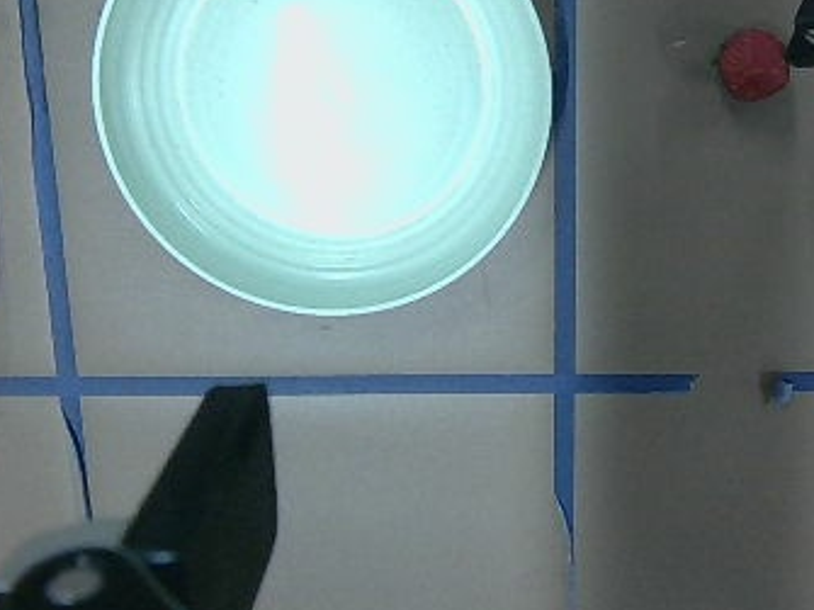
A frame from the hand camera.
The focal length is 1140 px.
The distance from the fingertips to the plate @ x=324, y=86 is 361 mm.
